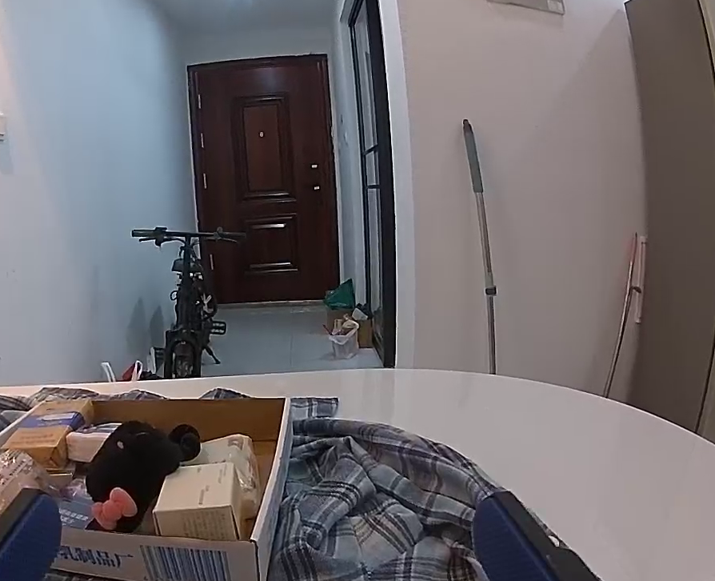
[request] Please estimate how far the surface at (102, 339) lies from the surface at (481, 124). Report lengths in m. A rough figure will do. Just the number.
[reply] 1.8
[request] Report the depth value at the surface at (461, 102). Report lengths in m. A rough figure will do. Just the number.
[reply] 1.5
[request] If I'm looking through this camera, how far away is the surface at (102, 339)? Report lengths in m. A rough figure will do. Just the number.
[reply] 1.9
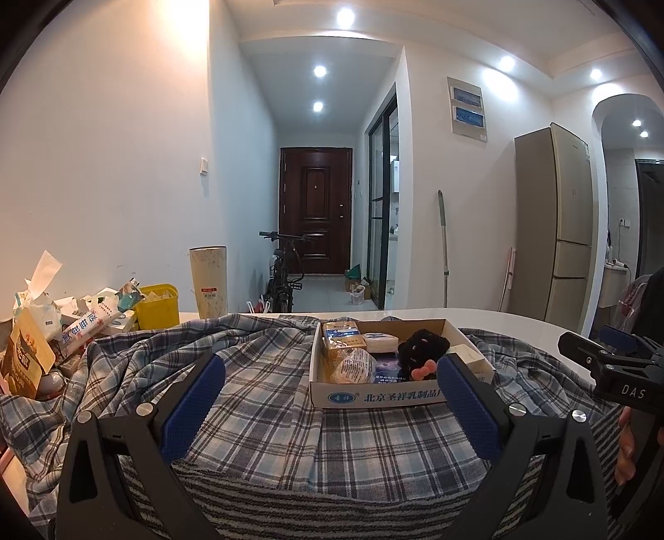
[request] Please estimate how far the surface at (440, 97) lies from the surface at (465, 359). Report lengths in m. A rough figure will do. Just the number.
[reply] 1.9
[request] Report the depth value at the surface at (230, 188). Report lengths in m. A rough figure will do. Just the number.
[reply] 1.7
[request] If I'm looking through this camera, how far away is the surface at (440, 97)? Report lengths in m. A rough figure will do. Just the number.
[reply] 1.4
